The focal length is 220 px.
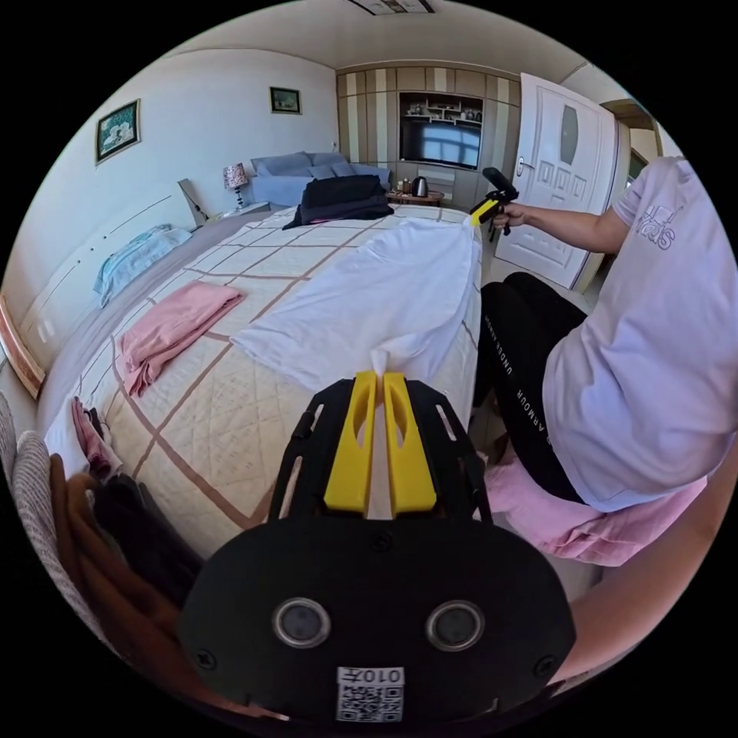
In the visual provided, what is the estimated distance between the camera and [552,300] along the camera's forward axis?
40.8 centimetres

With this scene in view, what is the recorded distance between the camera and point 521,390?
0.318m

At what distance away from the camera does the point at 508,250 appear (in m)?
1.550

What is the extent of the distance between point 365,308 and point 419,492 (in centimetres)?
26.7

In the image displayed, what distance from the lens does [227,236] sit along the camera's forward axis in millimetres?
689

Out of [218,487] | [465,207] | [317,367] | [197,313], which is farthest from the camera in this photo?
[465,207]

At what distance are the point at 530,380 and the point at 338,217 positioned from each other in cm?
73.5

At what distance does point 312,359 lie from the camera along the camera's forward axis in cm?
24.2

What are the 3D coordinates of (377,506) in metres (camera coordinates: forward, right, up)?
(0.157, 0.005, -0.105)

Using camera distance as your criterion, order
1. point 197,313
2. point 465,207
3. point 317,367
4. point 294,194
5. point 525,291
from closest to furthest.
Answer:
1. point 317,367
2. point 197,313
3. point 525,291
4. point 294,194
5. point 465,207

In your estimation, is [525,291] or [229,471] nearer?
[229,471]

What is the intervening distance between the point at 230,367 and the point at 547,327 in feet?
1.889

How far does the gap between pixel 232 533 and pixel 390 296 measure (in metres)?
0.349

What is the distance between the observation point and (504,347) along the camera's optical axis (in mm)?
383

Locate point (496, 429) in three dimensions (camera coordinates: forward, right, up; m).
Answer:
(0.740, 0.487, -0.203)

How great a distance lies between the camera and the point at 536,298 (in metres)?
0.421

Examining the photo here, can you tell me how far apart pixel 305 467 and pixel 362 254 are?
434 mm

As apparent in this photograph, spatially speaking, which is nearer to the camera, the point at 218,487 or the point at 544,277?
the point at 218,487

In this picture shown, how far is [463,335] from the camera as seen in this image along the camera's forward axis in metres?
0.300

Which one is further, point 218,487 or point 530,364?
point 530,364

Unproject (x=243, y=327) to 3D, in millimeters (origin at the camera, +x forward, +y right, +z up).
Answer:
(287, -193, 74)

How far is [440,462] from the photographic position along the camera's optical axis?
72mm

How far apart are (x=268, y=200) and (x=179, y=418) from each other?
2.231m
